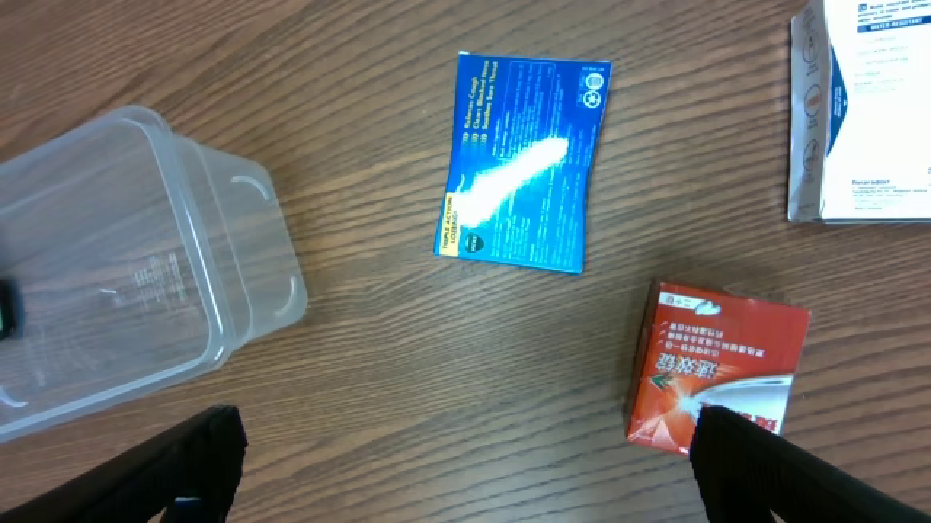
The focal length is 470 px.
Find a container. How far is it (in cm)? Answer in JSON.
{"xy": [150, 270], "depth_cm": 34.0}
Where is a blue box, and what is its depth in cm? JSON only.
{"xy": [531, 100], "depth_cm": 24.9}
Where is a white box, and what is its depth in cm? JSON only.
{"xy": [861, 41], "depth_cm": 21.2}
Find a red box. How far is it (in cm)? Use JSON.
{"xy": [722, 340], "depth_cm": 23.3}
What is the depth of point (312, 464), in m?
0.32
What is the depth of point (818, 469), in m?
0.07
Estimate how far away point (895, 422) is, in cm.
24.5
